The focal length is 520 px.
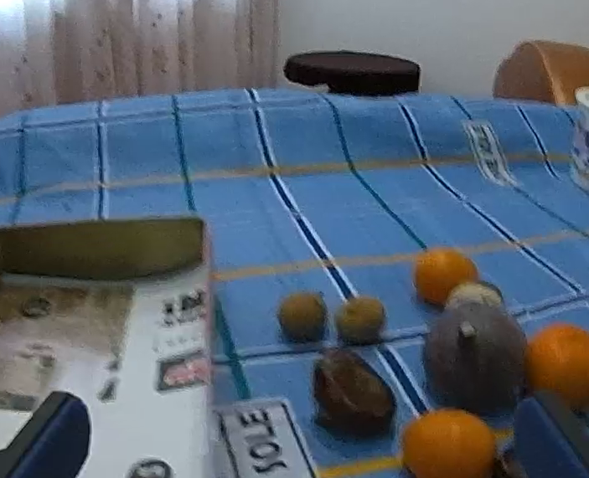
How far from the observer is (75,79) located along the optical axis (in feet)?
4.441

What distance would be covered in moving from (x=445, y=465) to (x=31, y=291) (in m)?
0.258

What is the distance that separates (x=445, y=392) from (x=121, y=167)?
0.353m

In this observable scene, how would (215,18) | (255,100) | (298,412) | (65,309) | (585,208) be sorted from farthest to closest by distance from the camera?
(215,18), (255,100), (585,208), (65,309), (298,412)

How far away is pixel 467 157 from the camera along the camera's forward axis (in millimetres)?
506

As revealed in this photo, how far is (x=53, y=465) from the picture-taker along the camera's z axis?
86mm

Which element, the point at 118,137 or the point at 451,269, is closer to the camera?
the point at 451,269

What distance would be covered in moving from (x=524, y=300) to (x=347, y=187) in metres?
0.197

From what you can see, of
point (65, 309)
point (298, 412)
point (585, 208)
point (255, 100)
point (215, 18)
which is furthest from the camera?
point (215, 18)

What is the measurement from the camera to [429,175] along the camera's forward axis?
48.2 cm

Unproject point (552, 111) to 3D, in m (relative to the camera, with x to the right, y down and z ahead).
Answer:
(0.316, -0.158, 0.560)

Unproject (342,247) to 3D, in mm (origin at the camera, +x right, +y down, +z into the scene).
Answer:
(33, 6, 359)

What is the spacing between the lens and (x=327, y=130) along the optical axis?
49.3 centimetres

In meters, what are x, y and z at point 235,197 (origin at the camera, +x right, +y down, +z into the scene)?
(-0.050, -0.035, 0.430)

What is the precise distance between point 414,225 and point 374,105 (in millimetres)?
171

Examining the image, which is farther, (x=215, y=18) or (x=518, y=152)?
(x=215, y=18)

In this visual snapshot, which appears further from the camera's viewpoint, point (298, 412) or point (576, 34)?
point (576, 34)

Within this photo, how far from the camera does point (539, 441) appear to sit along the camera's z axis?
3.61 inches

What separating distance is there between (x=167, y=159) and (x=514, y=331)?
0.347 m

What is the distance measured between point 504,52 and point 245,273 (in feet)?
8.109

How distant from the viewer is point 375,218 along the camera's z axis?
0.402 metres

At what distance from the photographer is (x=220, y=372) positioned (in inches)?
9.82

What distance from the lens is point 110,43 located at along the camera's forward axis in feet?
4.495
